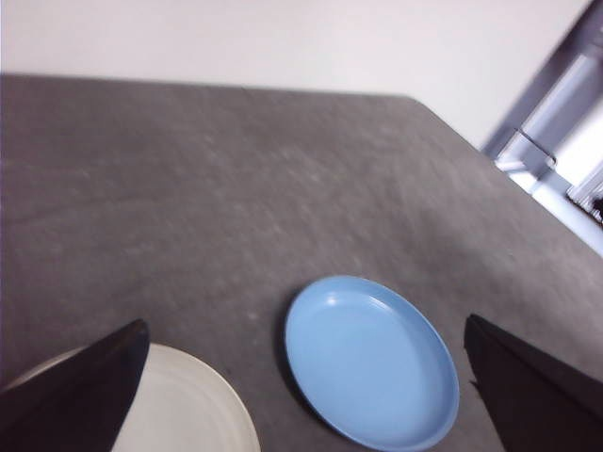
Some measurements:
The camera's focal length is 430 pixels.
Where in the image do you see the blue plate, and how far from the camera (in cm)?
(372, 362), 46.7 centimetres
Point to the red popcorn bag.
Red popcorn bag not found.
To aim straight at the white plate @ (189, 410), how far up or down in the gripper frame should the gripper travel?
Down 20.4 centimetres.
